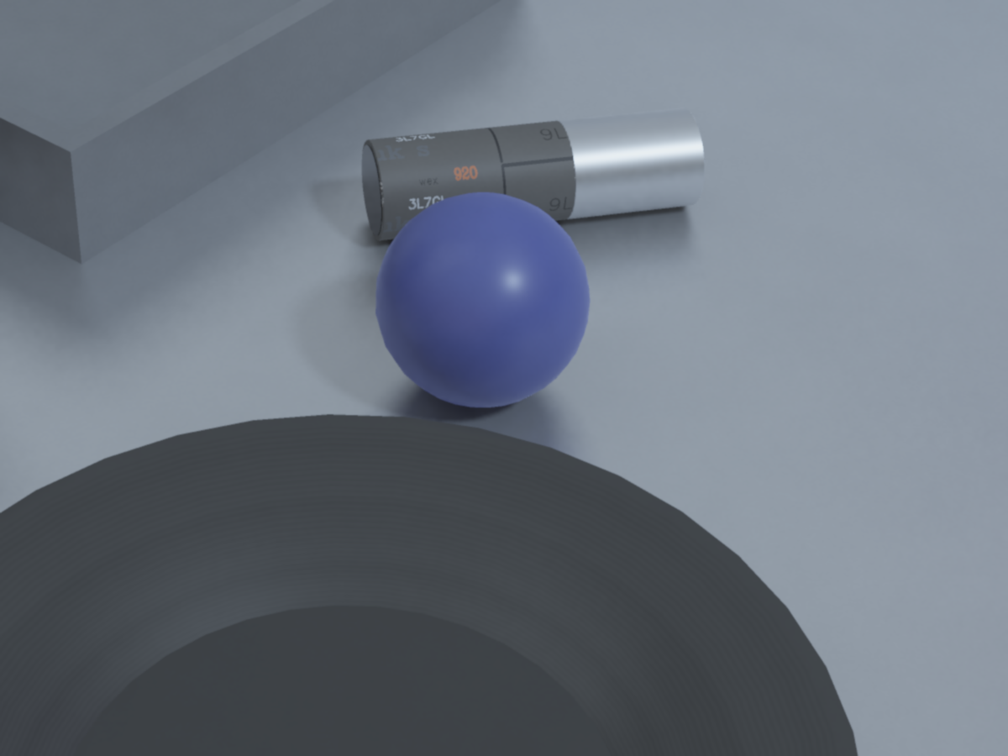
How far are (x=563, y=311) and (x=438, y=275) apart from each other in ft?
0.077

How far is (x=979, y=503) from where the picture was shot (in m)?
0.360

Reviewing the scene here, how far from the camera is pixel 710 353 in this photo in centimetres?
39.0

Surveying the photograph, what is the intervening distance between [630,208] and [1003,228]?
0.272 ft

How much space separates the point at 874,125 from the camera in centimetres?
46.0

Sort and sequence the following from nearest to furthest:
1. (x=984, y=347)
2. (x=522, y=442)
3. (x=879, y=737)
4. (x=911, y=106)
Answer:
(x=879, y=737), (x=522, y=442), (x=984, y=347), (x=911, y=106)

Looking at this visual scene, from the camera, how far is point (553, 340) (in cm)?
35.3

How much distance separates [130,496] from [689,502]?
3.92 inches

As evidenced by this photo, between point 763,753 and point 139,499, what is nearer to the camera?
point 763,753

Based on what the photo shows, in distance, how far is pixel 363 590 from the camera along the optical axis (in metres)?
0.327

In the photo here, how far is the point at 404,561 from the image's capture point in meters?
0.329

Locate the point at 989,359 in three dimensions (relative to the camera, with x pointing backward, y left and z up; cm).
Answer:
(-39.4, -9.7, 0.4)

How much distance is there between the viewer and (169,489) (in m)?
0.330

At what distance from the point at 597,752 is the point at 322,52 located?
197 millimetres

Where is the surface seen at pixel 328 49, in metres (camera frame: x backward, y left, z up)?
(-0.443, 0.040, 0.074)

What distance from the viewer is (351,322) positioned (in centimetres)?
39.1

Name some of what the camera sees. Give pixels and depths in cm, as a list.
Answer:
- battery (539,167): 40.7 cm

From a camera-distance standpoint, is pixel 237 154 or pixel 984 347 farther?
pixel 237 154
